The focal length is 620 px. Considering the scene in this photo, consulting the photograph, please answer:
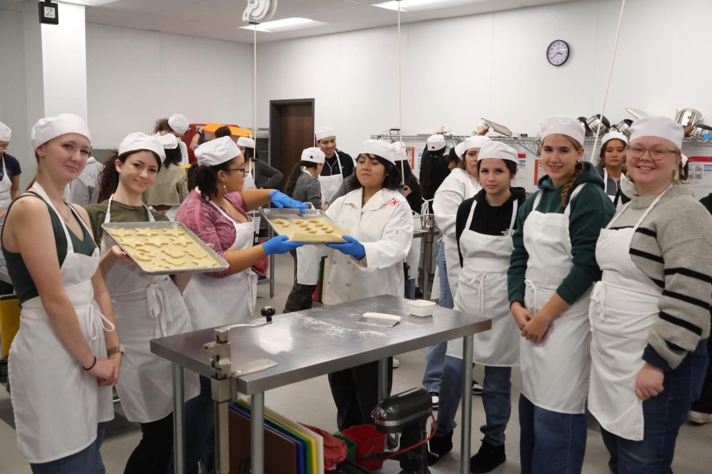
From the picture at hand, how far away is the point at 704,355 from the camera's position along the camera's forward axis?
1.80 m

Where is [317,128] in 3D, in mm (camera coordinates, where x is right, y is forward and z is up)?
(-539, 8695, 1533)

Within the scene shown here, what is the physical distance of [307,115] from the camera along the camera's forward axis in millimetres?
8906

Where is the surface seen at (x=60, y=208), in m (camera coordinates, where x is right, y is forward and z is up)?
(-0.82, 1.72, 0.08)

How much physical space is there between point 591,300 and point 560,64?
4737 mm

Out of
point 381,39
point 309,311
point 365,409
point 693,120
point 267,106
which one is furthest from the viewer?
point 267,106

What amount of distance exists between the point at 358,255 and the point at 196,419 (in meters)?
0.86

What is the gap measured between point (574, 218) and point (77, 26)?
641 centimetres

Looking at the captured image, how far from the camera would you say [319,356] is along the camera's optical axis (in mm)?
1685

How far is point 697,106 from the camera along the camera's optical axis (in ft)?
17.4

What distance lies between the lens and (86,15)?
7.37 meters

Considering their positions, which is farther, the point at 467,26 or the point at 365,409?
the point at 467,26

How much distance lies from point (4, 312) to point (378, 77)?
587 centimetres

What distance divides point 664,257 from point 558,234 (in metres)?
0.42

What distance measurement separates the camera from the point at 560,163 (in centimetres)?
214

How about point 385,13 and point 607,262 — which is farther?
point 385,13

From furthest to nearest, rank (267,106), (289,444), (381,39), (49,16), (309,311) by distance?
(267,106) > (381,39) > (49,16) > (309,311) > (289,444)

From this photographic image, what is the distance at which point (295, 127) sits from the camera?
9.16 m

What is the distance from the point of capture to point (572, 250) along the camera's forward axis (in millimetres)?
2061

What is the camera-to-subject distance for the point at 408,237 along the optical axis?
266cm

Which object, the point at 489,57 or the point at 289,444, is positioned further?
the point at 489,57

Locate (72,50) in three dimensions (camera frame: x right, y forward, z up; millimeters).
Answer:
(-3087, 6715, 2029)

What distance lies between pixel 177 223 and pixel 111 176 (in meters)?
0.39
